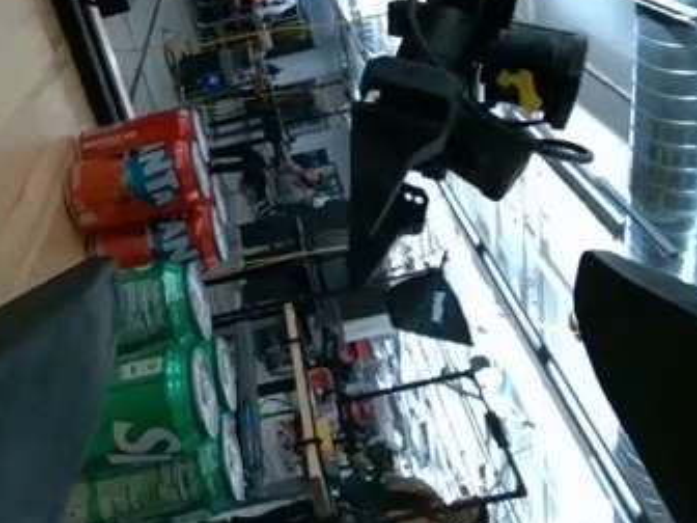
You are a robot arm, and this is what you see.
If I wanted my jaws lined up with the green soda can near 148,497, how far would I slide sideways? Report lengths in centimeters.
9 to the left
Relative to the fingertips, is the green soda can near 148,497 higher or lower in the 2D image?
lower
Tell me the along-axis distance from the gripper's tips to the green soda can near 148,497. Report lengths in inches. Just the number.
9
